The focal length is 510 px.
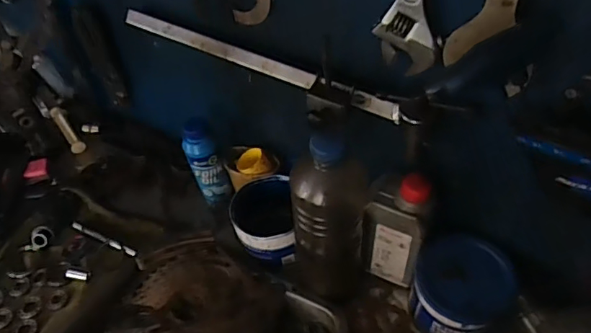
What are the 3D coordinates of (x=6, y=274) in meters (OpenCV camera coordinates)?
(-0.393, 0.147, 0.697)

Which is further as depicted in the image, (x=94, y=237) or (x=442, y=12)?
(x=94, y=237)

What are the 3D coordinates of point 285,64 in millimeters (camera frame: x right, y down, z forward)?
(-11, -112, 564)

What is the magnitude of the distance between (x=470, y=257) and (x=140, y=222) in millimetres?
466

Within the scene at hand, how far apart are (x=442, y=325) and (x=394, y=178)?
6.72 inches

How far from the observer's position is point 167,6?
2.013 ft

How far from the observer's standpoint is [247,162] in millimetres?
683

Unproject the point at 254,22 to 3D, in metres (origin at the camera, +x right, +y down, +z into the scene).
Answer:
(-0.046, -0.158, 0.565)

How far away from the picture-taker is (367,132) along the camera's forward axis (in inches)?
22.44

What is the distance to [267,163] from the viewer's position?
2.282 ft

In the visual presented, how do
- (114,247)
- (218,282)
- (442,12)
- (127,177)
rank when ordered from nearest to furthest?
(442,12)
(218,282)
(114,247)
(127,177)

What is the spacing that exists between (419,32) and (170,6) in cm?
30.8

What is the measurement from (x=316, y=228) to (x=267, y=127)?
224 mm

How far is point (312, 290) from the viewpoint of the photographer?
623 mm

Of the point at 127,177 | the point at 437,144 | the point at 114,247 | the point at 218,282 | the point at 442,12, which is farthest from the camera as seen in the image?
the point at 127,177

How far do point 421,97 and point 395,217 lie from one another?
138 mm

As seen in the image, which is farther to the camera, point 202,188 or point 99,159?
point 99,159

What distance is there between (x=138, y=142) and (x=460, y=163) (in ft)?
1.71

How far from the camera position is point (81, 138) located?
859mm

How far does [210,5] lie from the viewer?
22.16 inches

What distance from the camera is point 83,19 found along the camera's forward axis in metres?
0.72

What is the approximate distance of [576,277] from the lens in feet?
1.78

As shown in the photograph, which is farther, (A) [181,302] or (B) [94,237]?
(B) [94,237]
